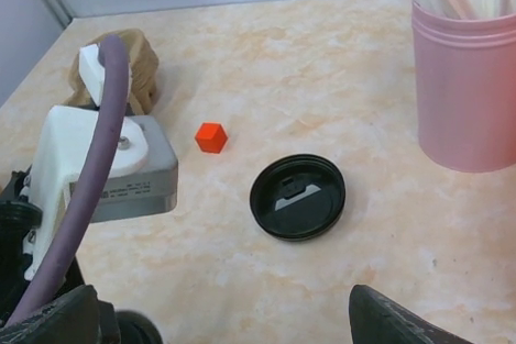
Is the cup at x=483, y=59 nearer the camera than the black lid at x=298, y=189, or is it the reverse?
The cup is in front.
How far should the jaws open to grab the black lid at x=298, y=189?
Looks like 9.2 centimetres.
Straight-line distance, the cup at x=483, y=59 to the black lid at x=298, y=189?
About 19.5 centimetres apart.
